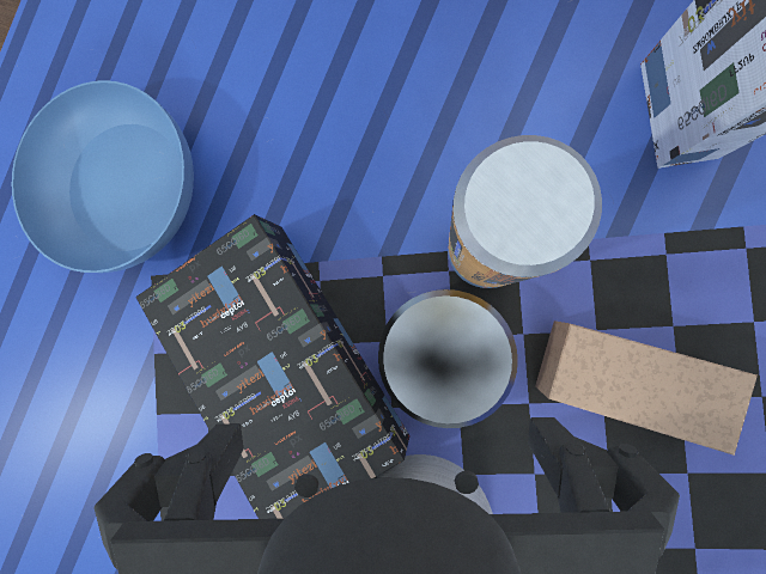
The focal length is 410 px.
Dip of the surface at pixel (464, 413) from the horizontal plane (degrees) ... 0
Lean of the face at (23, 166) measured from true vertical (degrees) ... 6
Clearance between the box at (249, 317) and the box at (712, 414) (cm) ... 9
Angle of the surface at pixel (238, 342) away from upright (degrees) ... 90
